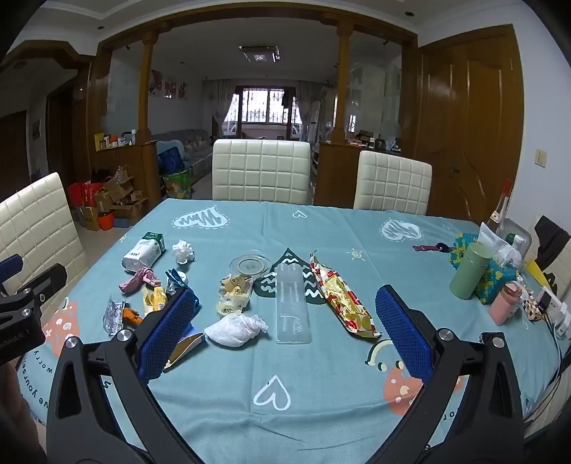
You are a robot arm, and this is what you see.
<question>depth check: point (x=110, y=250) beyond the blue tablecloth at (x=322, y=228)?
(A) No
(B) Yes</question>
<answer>(A)</answer>
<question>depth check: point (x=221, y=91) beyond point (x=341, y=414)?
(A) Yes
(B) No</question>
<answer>(A)</answer>
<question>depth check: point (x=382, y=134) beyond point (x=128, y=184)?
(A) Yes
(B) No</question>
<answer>(A)</answer>
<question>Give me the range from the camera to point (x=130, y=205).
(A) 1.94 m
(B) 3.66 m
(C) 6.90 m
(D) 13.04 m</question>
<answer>(A)</answer>
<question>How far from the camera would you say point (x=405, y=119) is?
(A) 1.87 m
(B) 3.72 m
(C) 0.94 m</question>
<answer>(A)</answer>
